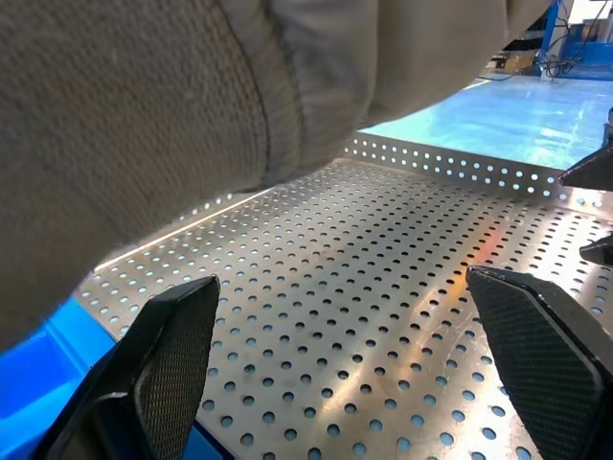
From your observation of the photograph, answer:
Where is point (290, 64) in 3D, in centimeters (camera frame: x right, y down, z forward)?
(-0.3, -3.3, 7.4)

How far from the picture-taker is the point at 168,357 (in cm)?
7.1

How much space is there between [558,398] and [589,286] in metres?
0.282

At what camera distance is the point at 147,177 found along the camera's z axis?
69 millimetres

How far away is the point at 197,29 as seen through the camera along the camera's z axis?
6.3cm

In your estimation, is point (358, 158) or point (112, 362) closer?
point (112, 362)

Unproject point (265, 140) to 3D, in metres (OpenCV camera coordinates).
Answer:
(-0.008, -0.019, 0.079)

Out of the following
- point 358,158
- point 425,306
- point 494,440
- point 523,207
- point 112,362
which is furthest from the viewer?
point 358,158

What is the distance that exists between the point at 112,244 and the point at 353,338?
0.196 m

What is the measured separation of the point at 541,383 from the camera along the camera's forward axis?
0.238 feet

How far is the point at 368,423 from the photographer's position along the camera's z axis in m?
0.195

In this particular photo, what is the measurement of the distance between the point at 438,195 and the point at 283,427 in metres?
0.321

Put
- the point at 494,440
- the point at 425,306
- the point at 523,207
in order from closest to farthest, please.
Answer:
the point at 494,440, the point at 425,306, the point at 523,207

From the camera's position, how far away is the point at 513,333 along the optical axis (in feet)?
0.271

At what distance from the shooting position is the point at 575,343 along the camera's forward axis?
2.56 inches

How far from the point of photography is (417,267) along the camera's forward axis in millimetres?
309

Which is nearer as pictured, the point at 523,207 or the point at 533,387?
the point at 533,387

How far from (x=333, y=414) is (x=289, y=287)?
0.110 meters

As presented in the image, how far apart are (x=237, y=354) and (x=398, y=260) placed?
15.5cm

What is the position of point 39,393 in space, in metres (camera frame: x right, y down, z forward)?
(-0.144, 0.087, 0.203)

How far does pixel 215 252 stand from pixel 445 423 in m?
0.225

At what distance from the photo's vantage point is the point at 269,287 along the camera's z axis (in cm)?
29.3

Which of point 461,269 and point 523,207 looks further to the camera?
point 523,207
